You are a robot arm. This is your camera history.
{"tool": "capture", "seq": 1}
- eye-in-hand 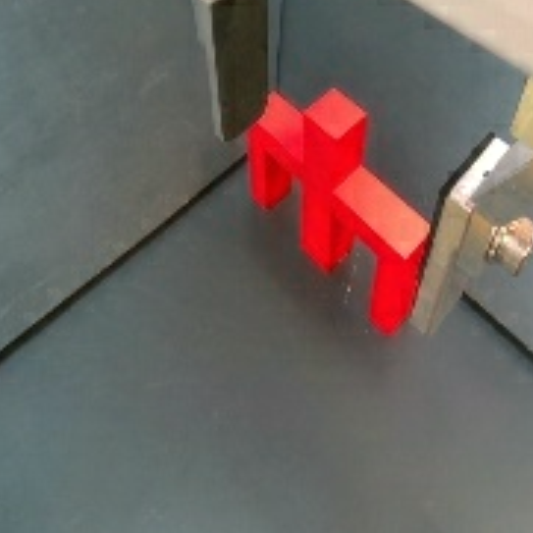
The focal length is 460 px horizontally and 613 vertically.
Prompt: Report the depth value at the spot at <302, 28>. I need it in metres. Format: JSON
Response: {"result_m": 0.444}

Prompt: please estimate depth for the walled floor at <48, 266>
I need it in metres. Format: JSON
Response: {"result_m": 0.350}

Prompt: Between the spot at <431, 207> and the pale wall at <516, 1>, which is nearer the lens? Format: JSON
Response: {"result": "pale wall at <516, 1>"}

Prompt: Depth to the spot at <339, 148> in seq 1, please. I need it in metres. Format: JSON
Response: {"result_m": 0.299}

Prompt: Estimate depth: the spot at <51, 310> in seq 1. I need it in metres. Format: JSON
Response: {"result_m": 0.361}

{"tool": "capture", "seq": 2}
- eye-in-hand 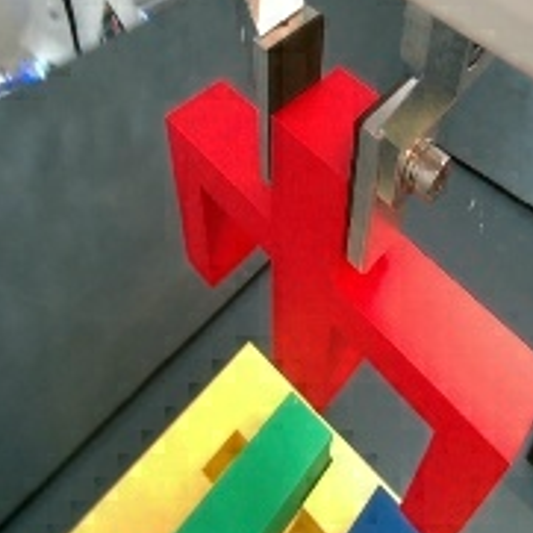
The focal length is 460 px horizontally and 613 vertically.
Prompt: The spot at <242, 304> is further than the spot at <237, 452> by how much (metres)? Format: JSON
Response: {"result_m": 0.125}

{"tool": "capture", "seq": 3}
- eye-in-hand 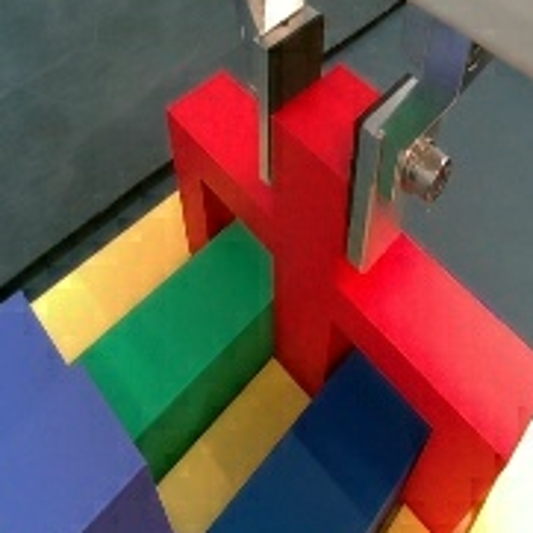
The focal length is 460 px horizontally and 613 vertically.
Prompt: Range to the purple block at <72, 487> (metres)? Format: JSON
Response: {"result_m": 0.105}

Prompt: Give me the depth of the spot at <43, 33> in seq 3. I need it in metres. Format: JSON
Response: {"result_m": 0.310}

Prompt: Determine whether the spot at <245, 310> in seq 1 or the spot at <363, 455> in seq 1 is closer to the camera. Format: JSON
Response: {"result": "spot at <363, 455> in seq 1"}

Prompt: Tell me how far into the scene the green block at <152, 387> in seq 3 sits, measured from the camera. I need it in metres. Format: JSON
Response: {"result_m": 0.170}

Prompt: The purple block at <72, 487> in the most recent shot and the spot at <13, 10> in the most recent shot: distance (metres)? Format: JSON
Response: {"result_m": 0.276}

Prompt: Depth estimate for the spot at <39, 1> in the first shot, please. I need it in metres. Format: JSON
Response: {"result_m": 0.348}

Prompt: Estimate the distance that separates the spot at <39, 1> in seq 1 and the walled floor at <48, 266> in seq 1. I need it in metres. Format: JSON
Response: {"result_m": 0.144}

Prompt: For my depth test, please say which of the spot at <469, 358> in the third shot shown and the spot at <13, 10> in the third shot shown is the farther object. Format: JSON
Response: {"result": "spot at <13, 10> in the third shot shown"}

